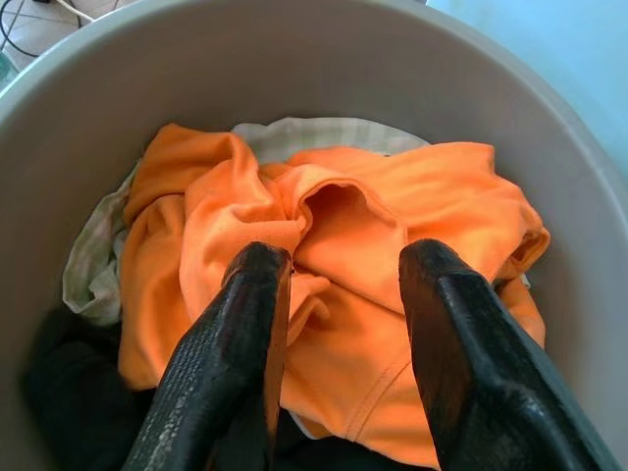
* **less depth (the spot at (x=104, y=426) vs the spot at (x=66, y=295)):** The spot at (x=104, y=426)
* **estimated depth of the orange garment at (x=362, y=246):** 7.7 inches
* **camera-nearest of the spot at (x=535, y=244) and the spot at (x=338, y=119):** The spot at (x=535, y=244)
* **nearest to cam (the spot at (x=332, y=70)|the spot at (x=514, y=245)):** The spot at (x=514, y=245)
* **the orange garment at (x=362, y=246) to the spot at (x=332, y=70) dist:** 4.9 inches
